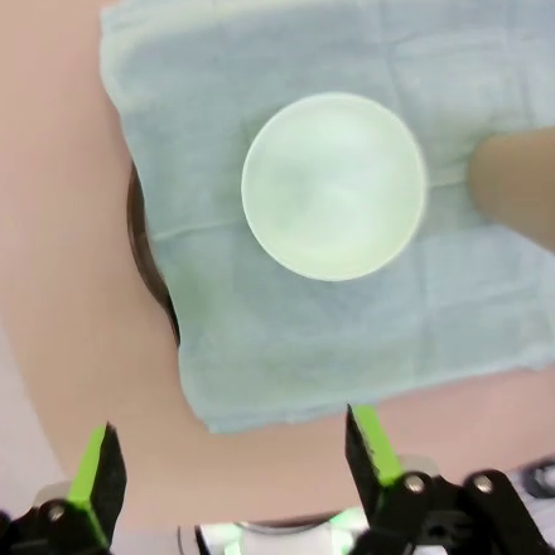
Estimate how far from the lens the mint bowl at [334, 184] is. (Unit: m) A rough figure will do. That's 0.31 meters.
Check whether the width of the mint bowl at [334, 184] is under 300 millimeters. yes
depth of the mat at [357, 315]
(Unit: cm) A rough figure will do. Looks like 34 centimeters.
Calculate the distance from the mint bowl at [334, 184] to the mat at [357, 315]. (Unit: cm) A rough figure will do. ~10 centimeters
